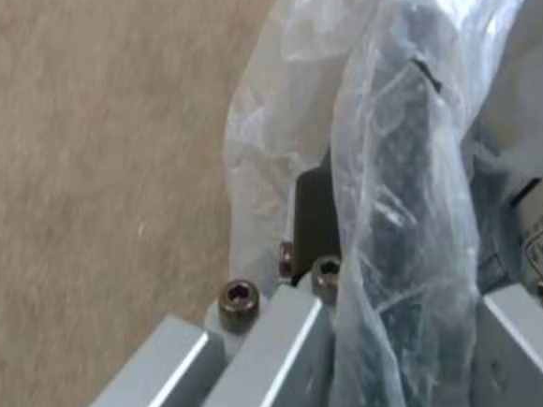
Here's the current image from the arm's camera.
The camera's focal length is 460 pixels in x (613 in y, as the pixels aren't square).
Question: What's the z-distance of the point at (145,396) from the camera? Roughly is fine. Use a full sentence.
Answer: The estimated depth of the point at (145,396) from the camera is 7 cm.

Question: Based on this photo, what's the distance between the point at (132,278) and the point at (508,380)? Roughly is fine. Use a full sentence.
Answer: The real-world distance between the point at (132,278) and the point at (508,380) is approximately 31 cm.

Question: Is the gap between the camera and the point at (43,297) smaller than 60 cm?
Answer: Yep

